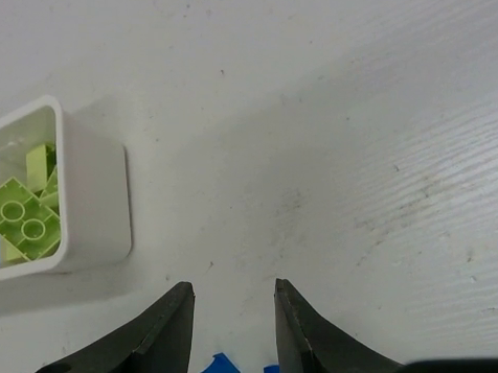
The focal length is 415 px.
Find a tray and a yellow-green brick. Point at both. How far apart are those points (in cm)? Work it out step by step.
Tray: pixel (94, 196), depth: about 23.8 cm
Yellow-green brick: pixel (21, 221), depth: about 24.8 cm
Difference across the image: about 5.0 cm
Depth difference = 24.8 - 23.8 = 1.0 cm
Straight-line distance = sqrt(difference across the image^2 + depth difference^2) = sqrt(5.0^2 + 1.0^2) = 5.1 cm
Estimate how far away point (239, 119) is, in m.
0.242
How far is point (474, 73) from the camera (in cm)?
18.7
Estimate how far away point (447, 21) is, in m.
0.194
